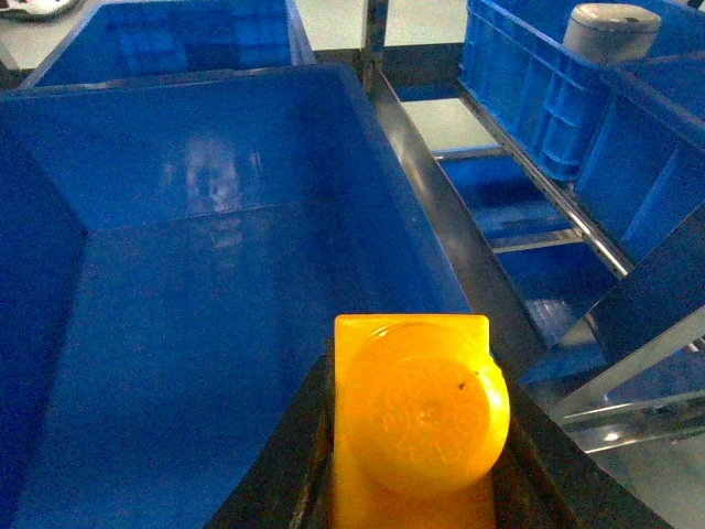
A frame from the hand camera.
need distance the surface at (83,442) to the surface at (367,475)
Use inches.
15.1 inches.
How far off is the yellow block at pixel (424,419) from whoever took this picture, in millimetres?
64 millimetres.
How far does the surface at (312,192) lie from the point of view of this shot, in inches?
21.5 inches.
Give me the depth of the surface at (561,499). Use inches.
2.4 inches.
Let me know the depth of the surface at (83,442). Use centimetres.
36.2 centimetres.
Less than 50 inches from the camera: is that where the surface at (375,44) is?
Yes.
